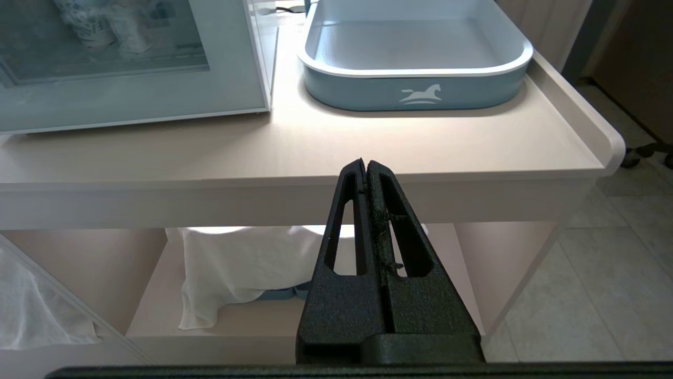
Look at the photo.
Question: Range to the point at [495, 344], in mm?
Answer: About 1100 mm

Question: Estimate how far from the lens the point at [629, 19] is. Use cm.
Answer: About 180.3 cm

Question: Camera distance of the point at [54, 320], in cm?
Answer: About 75.5 cm

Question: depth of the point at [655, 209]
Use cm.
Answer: About 141.0 cm

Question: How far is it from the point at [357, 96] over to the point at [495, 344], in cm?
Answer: About 100.7 cm

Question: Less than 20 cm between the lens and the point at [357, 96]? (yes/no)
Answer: No

